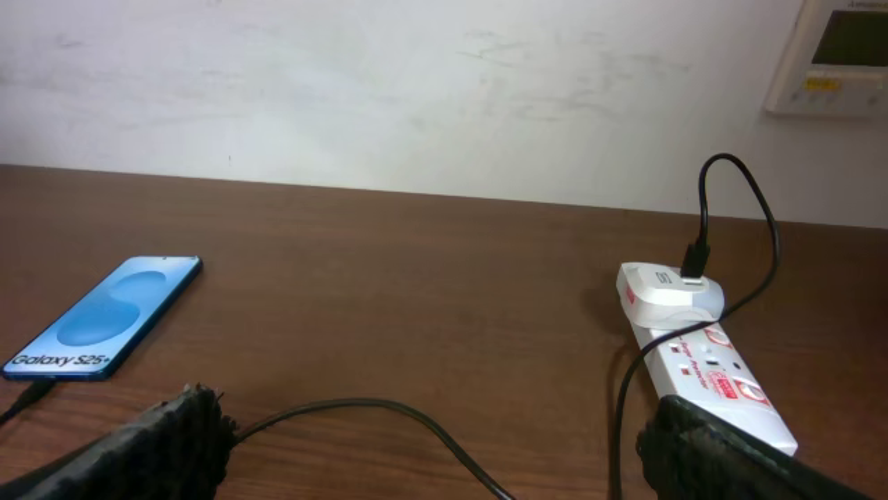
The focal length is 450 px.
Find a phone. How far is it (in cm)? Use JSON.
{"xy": [81, 347], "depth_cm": 32.8}
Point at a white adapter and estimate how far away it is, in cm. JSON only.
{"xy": [698, 368], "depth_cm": 31.1}
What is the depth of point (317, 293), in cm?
41.4
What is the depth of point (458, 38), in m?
0.529
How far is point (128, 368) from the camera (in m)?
0.323
